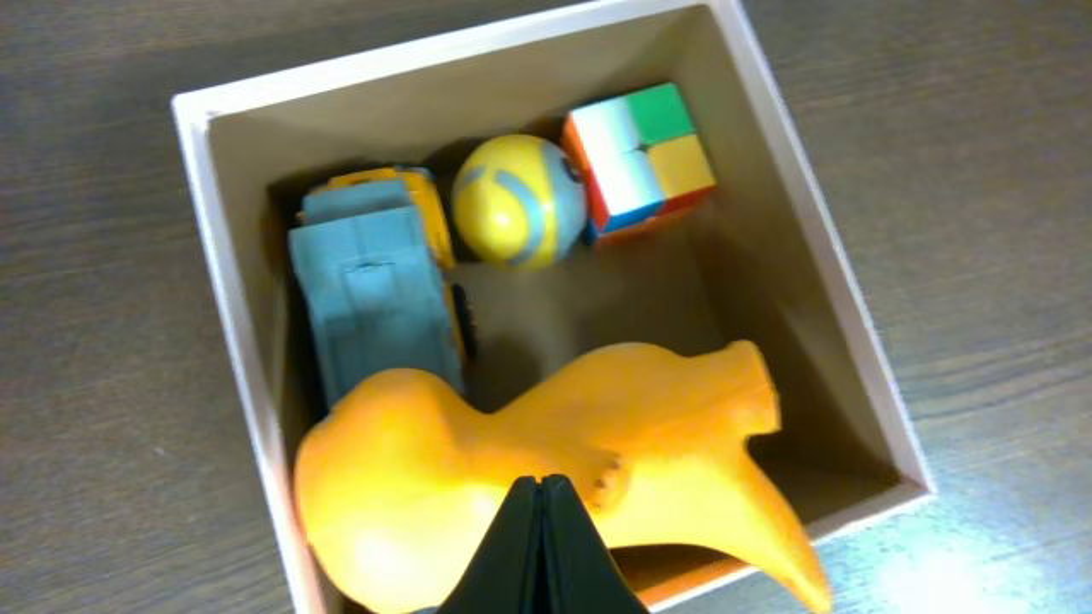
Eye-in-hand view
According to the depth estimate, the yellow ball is 21.8 centimetres from the camera.
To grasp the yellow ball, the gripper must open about 5.3 centimetres.
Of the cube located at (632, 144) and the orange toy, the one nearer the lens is the orange toy.
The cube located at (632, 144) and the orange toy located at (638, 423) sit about 13.4 centimetres from each other.
